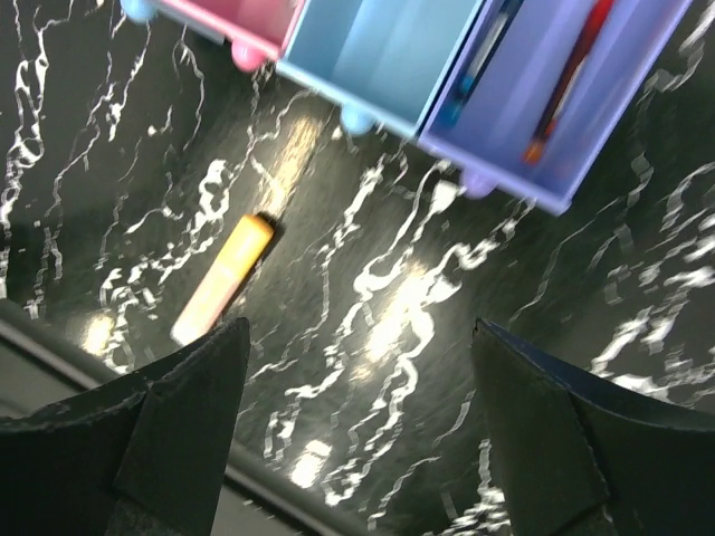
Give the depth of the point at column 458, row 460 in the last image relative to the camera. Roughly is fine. 320 mm
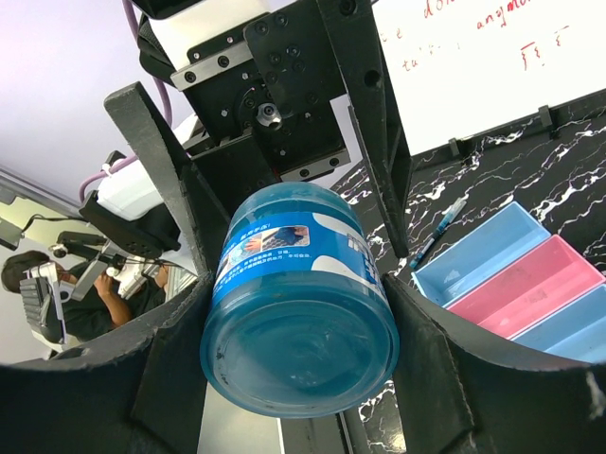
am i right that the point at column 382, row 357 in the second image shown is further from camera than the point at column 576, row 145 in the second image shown no
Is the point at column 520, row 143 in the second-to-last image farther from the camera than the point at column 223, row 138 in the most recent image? yes
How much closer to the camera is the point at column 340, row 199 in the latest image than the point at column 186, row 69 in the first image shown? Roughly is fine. 134 mm
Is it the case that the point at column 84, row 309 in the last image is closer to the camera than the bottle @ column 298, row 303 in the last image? no
